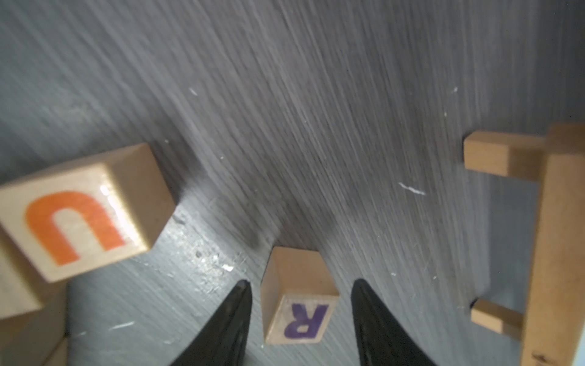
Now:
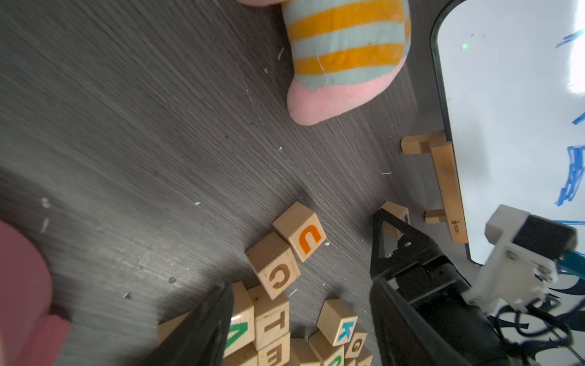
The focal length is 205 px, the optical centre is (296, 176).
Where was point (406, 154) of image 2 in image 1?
[470, 169]
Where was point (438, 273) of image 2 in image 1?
moved
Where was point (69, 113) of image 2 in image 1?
out of view
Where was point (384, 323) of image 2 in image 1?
on the gripper
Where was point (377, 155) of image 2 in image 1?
[399, 141]
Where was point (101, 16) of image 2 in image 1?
out of view
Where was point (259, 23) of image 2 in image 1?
out of view
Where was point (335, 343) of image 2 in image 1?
out of view
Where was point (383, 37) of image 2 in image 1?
out of view
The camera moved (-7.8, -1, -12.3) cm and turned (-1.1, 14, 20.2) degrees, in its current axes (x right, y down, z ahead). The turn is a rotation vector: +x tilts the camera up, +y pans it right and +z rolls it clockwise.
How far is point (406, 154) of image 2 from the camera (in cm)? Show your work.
Same point in image 1: (470, 169)
Lens distortion: small
With the camera's turn undone = (470, 169) rotated by (1.1, -14, -20.2) degrees = (387, 123)
Shift in y = 123 − 154 = -31 px
Pixels from centre = 123 − 176 = -53 px
Depth = (focal length × move down − pixels from centre × move ahead) / shift = (205 × (-1) − (-53) × (-12.3)) / (-31) = (-205 − 651.9) / (-31) = -856.9 / (-31) = 27.6 cm
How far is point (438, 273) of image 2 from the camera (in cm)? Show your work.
Same point in image 1: it moved, so can't triangulate
Depth ≈ 16.3 cm
